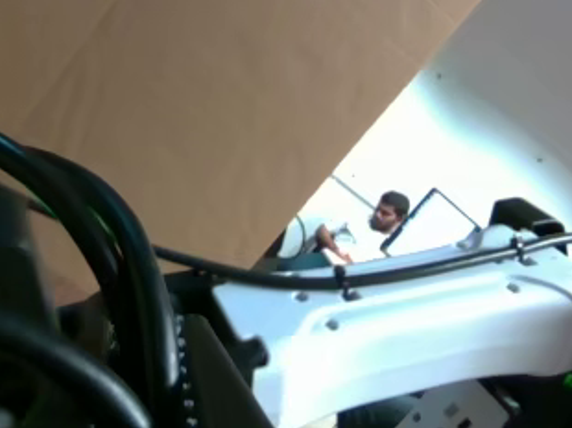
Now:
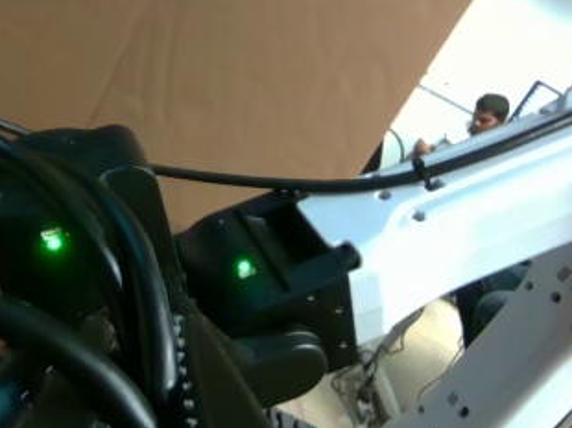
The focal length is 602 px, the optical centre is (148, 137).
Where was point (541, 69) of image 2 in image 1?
[437, 176]
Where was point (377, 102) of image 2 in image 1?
[287, 191]
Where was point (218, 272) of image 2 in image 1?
hidden
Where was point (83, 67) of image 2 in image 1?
[0, 105]
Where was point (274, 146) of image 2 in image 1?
[180, 218]
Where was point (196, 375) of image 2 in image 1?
on the gripper
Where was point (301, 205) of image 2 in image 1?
moved
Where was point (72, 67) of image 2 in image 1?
out of view
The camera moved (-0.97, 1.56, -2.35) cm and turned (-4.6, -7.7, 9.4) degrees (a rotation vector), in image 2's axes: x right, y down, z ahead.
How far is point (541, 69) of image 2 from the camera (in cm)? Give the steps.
Same point in image 1: (437, 176)
Lens distortion: small
Without the rotation = (437, 176) rotated by (4.6, 7.7, -9.4) degrees = (543, 70)
Shift in x = 543 - 541 = 2 px, too small to triangulate
Estimated depth ≈ 311.4 cm
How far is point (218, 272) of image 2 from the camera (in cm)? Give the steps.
Same point in image 1: hidden, so can't triangulate
Estimated depth ≈ 25.0 cm
